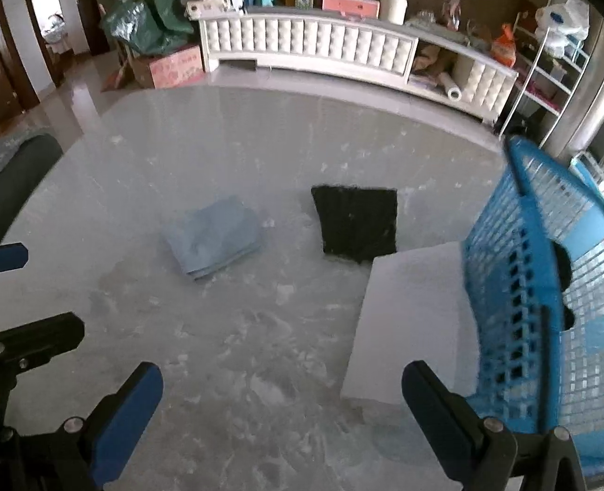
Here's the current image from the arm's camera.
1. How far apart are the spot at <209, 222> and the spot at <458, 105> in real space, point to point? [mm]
about 1552 millimetres
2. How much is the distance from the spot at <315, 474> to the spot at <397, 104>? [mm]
about 1454 millimetres
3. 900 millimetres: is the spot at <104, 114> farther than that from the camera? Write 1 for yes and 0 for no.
0
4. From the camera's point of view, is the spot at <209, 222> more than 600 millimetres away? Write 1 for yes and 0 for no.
0
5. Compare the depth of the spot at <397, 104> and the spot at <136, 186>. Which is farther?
the spot at <397, 104>
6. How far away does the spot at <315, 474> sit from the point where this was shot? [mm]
about 138 millimetres
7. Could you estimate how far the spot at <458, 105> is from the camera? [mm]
about 1241 millimetres
